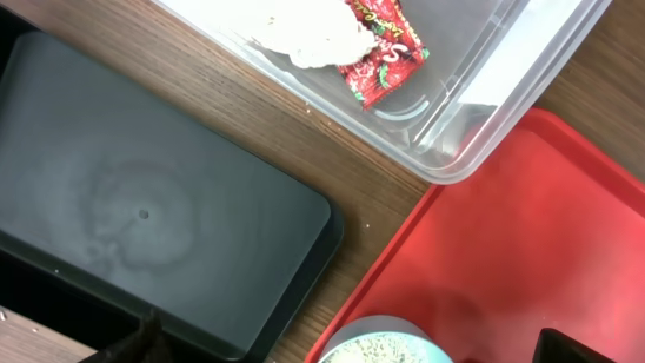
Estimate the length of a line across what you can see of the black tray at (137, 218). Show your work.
True span: about 18.1 cm
Edge pixels: (43, 324), (166, 105)
Apparent span = sqrt((166 - 43)^2 + (324 - 105)^2) = 251 px
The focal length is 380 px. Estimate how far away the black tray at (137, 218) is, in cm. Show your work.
Distance from the camera = focal length * true span / apparent span = 380 * 18.1 / 251 = 27.4 cm
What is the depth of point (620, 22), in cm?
27.3
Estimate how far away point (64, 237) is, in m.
0.294
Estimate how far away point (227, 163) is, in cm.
28.5
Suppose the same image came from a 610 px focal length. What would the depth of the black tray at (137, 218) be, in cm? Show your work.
Distance from the camera = focal length * true span / apparent span = 610 * 18.1 / 251 = 44.0 cm
